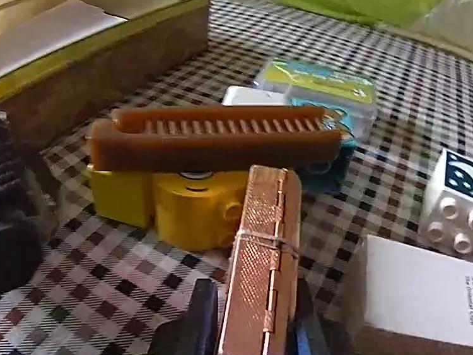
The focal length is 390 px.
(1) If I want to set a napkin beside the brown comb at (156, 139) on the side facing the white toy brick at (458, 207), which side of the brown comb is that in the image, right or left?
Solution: Right.
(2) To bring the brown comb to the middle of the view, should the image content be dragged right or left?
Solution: Right.
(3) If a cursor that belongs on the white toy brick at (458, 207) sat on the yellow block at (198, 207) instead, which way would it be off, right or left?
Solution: Left.
